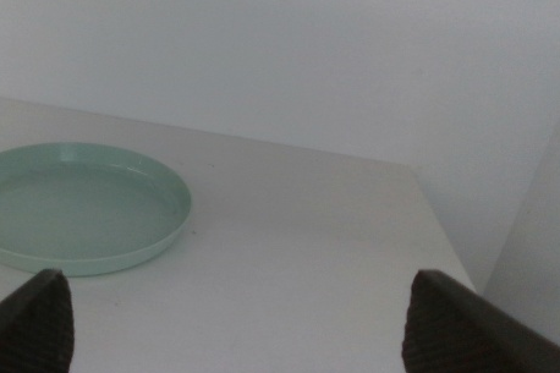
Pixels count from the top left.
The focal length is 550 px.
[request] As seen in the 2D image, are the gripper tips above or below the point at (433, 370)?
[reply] above
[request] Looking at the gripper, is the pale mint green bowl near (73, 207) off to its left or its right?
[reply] left
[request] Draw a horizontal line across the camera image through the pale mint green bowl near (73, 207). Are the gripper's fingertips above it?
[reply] no
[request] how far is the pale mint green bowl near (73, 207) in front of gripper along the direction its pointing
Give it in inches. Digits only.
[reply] 12.3
